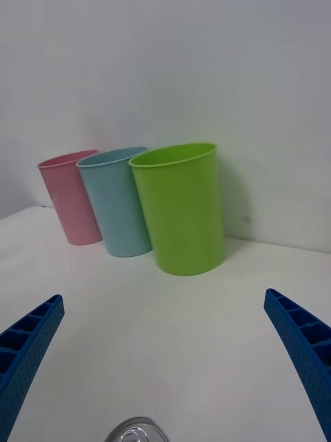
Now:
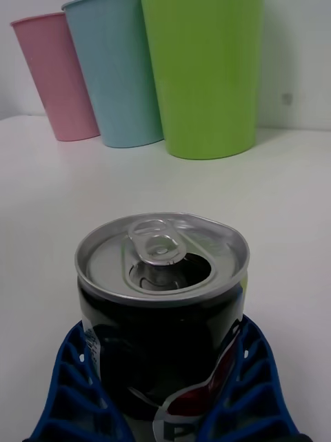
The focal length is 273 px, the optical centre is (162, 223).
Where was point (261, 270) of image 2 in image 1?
[214, 390]
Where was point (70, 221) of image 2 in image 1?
[84, 339]
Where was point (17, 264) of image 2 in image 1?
[48, 382]
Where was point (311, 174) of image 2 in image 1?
[260, 295]
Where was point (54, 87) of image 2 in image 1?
[68, 207]
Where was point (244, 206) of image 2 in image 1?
[209, 328]
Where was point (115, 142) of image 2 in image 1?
[116, 252]
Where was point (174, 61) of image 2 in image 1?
[158, 213]
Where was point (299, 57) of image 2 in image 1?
[251, 194]
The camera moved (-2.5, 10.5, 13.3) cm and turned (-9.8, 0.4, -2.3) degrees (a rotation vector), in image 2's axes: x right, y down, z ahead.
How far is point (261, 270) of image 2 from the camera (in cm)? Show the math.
In image 1: (214, 390)
Lens distortion: too large to triangulate
Estimated depth ≈ 20.8 cm
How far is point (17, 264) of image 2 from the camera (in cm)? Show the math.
In image 1: (48, 382)
Lens distortion: too large to triangulate
Estimated depth ≈ 25.8 cm
